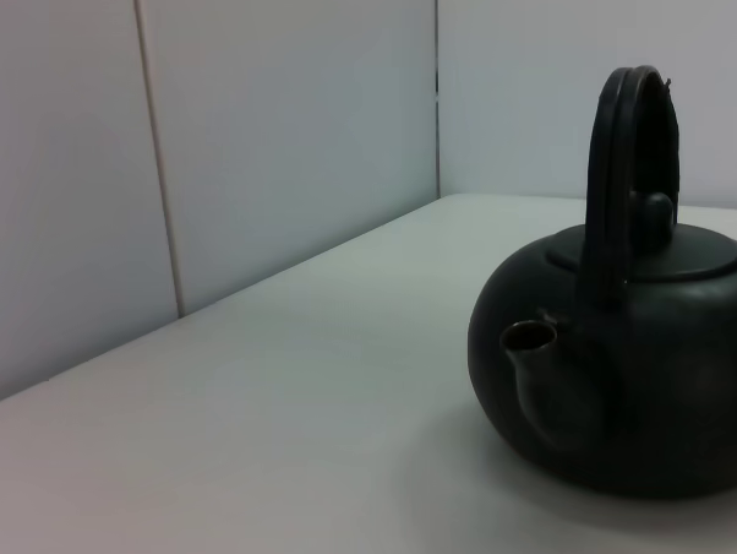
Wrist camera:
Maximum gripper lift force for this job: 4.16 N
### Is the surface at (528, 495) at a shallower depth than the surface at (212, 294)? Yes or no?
Yes.

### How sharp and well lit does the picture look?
The picture is slightly soft, with dim, even lighting.

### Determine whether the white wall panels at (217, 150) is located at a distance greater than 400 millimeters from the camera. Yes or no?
Yes.

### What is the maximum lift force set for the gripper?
The maximum lift force is set to 4.16 N.

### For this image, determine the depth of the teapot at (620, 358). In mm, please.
About 251 millimeters.

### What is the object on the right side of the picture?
It is a dark teapot with a tall arched handle.

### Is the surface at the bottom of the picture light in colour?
Yes, it is light.

